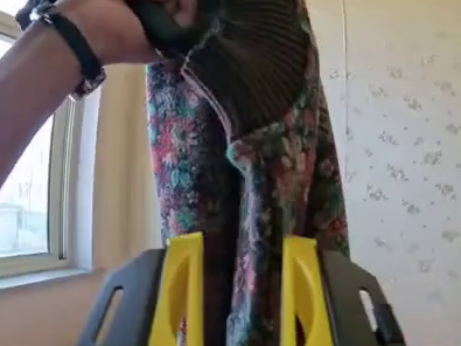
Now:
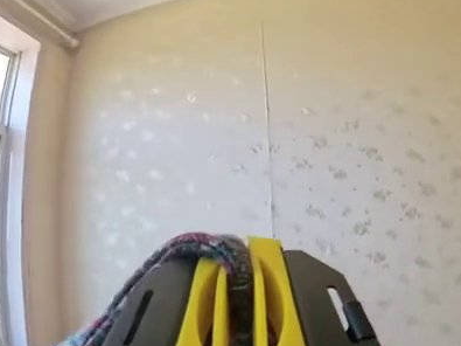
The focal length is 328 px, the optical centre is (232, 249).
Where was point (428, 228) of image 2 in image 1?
out of view
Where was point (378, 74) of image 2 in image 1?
[454, 17]
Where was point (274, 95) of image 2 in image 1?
[353, 27]
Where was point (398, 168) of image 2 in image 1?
out of view
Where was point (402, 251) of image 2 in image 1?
out of view
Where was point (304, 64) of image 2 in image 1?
[382, 2]
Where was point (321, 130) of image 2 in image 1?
[397, 62]
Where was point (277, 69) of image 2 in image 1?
[355, 4]
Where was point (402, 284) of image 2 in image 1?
out of view
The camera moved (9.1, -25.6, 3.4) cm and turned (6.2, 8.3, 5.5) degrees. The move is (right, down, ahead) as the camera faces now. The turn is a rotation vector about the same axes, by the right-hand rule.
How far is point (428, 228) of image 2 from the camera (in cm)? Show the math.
Match in image 1: out of view, so can't triangulate
Depth by eye ≈ 138.0 cm
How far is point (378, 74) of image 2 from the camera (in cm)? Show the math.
Match in image 1: (454, 17)
Lens distortion: too large to triangulate
Depth by eye ≈ 144.8 cm
